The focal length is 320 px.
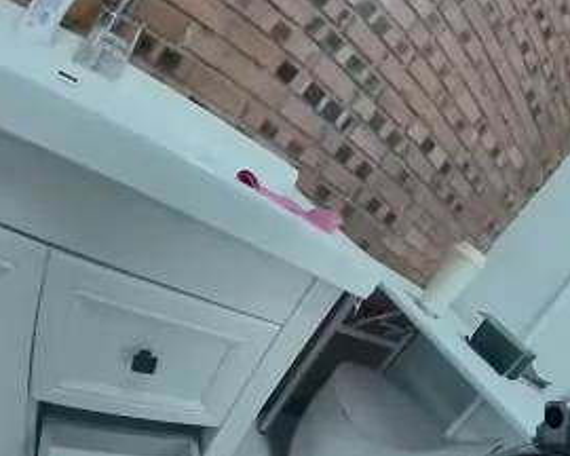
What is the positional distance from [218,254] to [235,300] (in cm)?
7.5

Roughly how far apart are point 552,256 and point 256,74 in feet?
4.14

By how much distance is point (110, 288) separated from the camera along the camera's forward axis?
0.41 meters

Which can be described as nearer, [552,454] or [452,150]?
[552,454]

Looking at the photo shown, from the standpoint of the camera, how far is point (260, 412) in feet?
3.64

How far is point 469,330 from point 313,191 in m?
0.68

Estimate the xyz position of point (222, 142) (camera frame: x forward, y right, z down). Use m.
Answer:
(0.880, -0.160, -0.217)

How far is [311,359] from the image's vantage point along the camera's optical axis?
3.456 ft

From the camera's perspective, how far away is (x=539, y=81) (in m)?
1.04

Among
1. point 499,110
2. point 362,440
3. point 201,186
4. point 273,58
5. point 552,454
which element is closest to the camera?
point 552,454

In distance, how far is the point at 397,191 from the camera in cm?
108.4

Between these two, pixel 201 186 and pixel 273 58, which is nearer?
pixel 201 186

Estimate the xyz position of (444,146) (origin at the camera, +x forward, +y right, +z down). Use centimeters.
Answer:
(106.6, 53.3, -31.6)

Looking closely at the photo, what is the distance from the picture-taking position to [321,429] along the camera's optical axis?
2.698 feet

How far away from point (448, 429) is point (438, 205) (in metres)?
0.92

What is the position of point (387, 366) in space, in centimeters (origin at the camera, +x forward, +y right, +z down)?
(125.7, 42.6, 59.8)

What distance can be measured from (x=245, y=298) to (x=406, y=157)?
2.655 ft

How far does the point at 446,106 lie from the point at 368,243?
547mm

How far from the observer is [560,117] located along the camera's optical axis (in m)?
1.13

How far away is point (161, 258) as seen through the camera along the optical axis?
415mm

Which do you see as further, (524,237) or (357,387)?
(524,237)

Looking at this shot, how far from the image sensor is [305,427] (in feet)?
2.94

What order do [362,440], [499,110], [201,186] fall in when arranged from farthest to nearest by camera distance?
[499,110] > [362,440] > [201,186]
